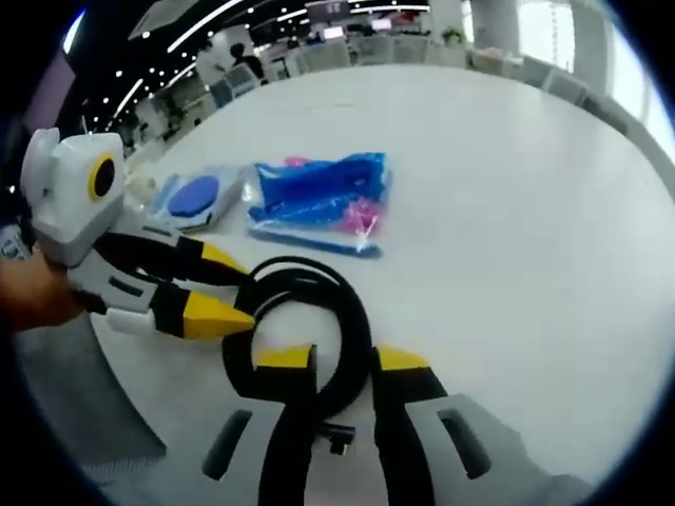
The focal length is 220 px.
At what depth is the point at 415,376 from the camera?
0.238 ft

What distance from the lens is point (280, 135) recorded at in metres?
0.341

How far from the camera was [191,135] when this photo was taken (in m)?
0.611

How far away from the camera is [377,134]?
10.73 inches

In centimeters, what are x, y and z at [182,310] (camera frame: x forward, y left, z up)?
(9.8, 8.8, -3.4)

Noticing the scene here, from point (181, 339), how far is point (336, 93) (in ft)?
1.895

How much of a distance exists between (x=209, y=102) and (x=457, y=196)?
468.2 cm

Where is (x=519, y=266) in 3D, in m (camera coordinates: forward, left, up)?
(0.128, -0.132, -0.013)

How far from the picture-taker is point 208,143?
44.6 cm

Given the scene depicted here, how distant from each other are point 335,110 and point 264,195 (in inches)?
10.86

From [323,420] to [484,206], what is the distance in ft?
0.667

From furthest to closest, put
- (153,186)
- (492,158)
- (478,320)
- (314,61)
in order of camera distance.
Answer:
(314,61) → (153,186) → (492,158) → (478,320)

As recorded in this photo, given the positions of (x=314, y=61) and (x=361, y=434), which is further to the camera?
(x=314, y=61)

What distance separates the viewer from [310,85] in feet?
1.946

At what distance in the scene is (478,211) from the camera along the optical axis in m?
0.165

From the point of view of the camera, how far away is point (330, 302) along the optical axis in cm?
14.0

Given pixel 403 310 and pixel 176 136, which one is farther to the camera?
pixel 176 136

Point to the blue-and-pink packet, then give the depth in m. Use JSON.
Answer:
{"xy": [322, 200], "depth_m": 0.185}

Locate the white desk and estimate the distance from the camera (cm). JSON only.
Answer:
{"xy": [506, 211], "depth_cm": 15.8}

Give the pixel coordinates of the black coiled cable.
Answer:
(311,316)
